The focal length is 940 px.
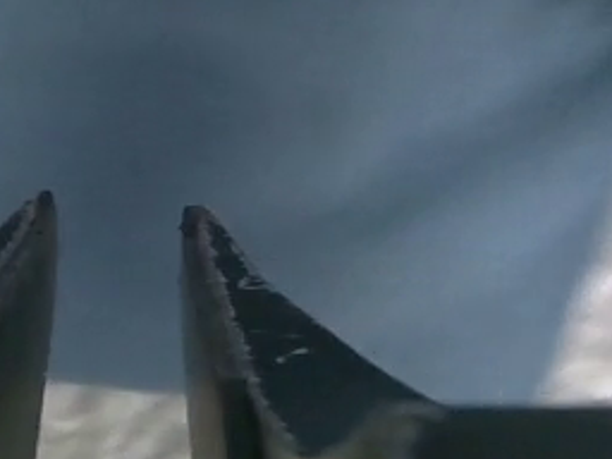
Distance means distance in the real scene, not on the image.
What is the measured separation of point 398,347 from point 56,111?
0.396 ft

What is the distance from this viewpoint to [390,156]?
24.8cm

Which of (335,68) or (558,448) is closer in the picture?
(558,448)

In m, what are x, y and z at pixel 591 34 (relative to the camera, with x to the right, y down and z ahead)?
(0.077, -0.054, 0.267)

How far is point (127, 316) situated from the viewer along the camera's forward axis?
227mm

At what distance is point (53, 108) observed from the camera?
19.9 centimetres

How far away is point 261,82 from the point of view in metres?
0.223

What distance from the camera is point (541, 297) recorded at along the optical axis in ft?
0.958

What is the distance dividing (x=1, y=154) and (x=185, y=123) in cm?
4.4

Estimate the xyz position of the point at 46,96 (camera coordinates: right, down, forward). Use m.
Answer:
(-0.057, -0.029, 0.198)

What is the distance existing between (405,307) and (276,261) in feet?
0.144

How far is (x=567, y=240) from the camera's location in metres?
0.290

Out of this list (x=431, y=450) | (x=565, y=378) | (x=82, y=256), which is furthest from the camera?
(x=565, y=378)

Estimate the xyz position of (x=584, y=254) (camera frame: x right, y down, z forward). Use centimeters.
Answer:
(8.1, 0.6, 29.6)

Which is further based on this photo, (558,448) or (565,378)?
(565,378)

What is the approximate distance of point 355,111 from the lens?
0.239 metres

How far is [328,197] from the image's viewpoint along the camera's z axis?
24.3 cm

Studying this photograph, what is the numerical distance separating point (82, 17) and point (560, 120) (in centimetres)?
14.2

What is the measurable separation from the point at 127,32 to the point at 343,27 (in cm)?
5.6

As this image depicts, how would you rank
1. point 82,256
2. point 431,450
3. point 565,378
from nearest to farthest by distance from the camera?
1. point 431,450
2. point 82,256
3. point 565,378

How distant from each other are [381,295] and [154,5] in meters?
0.103

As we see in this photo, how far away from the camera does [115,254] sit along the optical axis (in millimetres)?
219

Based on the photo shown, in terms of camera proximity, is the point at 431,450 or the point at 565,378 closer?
the point at 431,450
